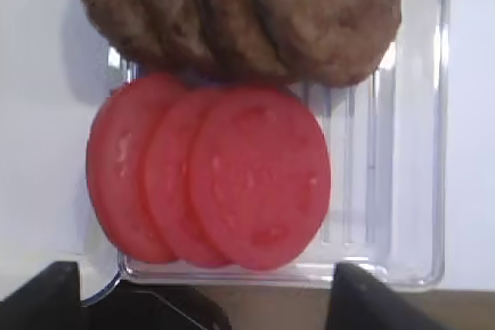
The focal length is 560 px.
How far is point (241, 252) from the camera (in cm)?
23.4
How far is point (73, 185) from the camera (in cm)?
27.8
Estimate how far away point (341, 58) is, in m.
0.23
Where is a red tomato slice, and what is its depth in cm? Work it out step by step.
Pixel: (258, 161)
Edge pixels: (260, 88), (260, 270)
Size in pixels = 270 - 88 = 182 px
Real size ≈ 7.9 cm
Depth = focal length × real size / size in pixels = 560 × 7.9 / 182 = 24.3 cm
